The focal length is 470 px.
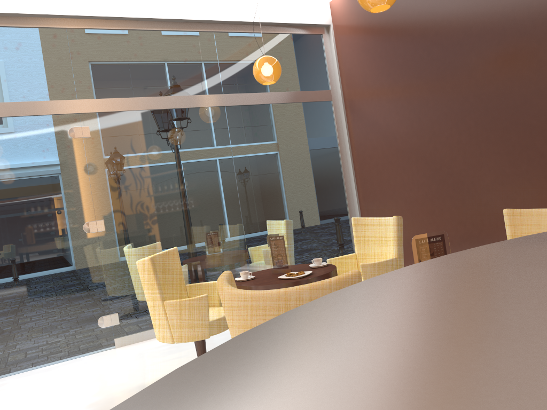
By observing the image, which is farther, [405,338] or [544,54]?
[544,54]

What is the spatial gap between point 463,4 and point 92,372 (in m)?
4.80

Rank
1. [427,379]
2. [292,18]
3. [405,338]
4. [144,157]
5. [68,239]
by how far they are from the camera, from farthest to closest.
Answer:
[292,18] → [144,157] → [68,239] → [405,338] → [427,379]

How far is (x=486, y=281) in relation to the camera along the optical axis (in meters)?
0.83

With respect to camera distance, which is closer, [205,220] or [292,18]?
[205,220]

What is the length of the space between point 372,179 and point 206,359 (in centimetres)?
559

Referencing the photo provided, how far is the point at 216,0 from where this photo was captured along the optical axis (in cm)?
562

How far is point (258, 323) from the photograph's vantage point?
1.70m

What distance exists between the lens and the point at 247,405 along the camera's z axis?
1.54 ft

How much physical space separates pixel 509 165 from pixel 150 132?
144 inches

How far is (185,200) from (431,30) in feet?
10.5

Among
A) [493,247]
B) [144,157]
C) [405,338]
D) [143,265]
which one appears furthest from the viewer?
[144,157]

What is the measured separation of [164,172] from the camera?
532cm

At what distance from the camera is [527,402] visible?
39cm

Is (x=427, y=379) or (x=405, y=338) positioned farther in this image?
(x=405, y=338)

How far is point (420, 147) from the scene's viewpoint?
5.21 metres

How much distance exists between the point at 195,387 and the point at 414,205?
517cm

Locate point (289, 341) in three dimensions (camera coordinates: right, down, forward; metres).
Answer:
(0.02, 0.19, 0.66)

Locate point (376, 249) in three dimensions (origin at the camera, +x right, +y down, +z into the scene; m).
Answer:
(0.97, 0.41, 4.45)

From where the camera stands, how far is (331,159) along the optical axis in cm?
631

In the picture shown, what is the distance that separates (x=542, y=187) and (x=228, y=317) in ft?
10.5

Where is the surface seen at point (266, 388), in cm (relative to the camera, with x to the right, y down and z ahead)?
(-1, 20, 50)

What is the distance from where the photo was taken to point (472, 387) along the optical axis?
43 centimetres
